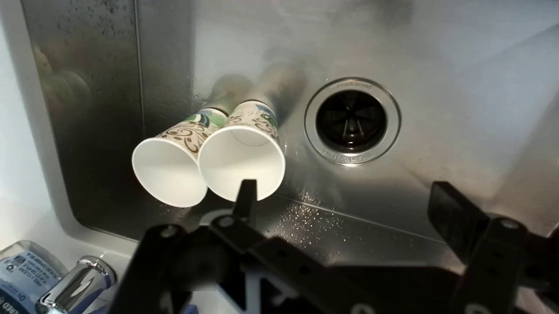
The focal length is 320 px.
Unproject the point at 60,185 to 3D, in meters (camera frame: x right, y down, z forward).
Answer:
(-0.227, 0.028, 0.328)

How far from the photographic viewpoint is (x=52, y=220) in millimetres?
340

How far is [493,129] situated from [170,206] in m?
0.403

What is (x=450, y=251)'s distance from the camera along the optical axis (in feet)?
1.472

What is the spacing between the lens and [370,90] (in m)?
0.379

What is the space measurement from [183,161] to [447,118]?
311mm

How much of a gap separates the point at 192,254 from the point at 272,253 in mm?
34

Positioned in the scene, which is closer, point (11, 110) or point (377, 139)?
point (11, 110)

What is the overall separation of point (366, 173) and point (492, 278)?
14.12 inches

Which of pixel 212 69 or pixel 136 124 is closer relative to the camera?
pixel 212 69

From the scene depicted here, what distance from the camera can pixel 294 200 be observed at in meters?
0.478

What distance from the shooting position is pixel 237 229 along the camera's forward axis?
0.363ft

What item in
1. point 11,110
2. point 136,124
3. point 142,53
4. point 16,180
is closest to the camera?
point 11,110

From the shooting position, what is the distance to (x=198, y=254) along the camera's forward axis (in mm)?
111

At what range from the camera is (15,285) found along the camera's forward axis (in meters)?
0.329

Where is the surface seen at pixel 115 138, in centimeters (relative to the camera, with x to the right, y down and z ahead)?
(-21.3, -2.6, 40.9)

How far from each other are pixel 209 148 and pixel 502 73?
0.318 m

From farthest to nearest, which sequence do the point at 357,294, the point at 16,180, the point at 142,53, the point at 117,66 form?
the point at 142,53 > the point at 117,66 > the point at 16,180 > the point at 357,294

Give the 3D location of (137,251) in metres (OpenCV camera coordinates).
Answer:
(-0.044, 0.029, 0.098)

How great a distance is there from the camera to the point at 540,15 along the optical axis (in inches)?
12.08

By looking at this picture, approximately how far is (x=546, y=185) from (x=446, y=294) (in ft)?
1.347

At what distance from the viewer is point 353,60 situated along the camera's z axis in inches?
14.39

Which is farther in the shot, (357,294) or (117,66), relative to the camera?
(117,66)
